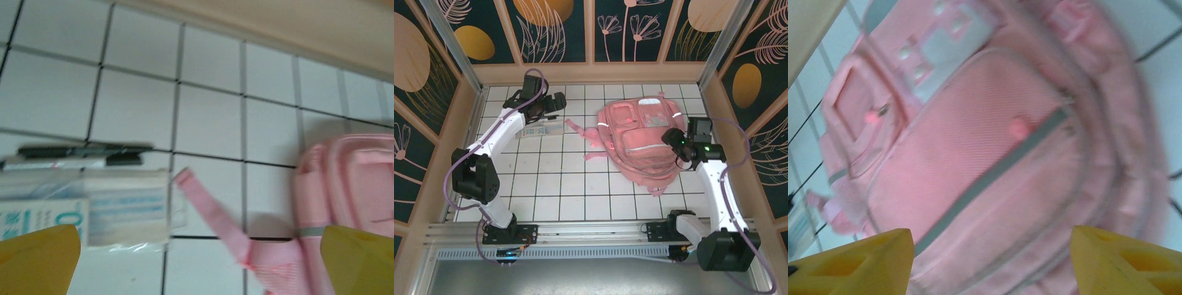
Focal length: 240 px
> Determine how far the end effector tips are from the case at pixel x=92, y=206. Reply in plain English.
Something like 204mm.
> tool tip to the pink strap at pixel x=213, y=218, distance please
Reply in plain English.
213mm in a straight line.
